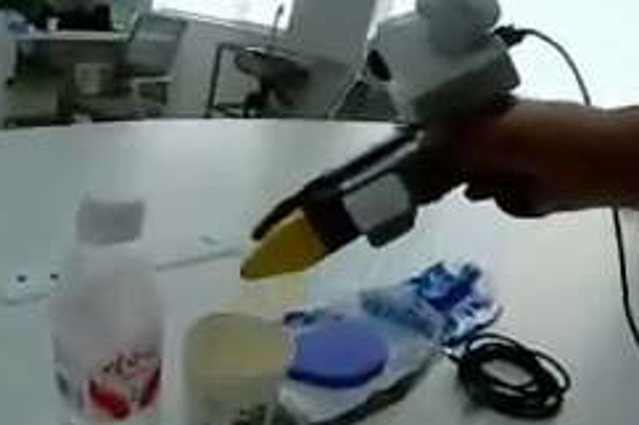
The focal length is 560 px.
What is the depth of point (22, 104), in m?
3.547
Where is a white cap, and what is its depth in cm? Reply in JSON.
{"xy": [106, 223], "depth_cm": 22.6}
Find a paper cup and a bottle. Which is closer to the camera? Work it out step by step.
Paper cup: pixel (236, 349), depth ≈ 32.8 cm
Bottle: pixel (106, 302), depth ≈ 23.7 cm
Compare the depths: 23.7 < 32.8
Answer: bottle
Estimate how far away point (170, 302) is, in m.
0.489
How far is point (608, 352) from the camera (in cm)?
63.3
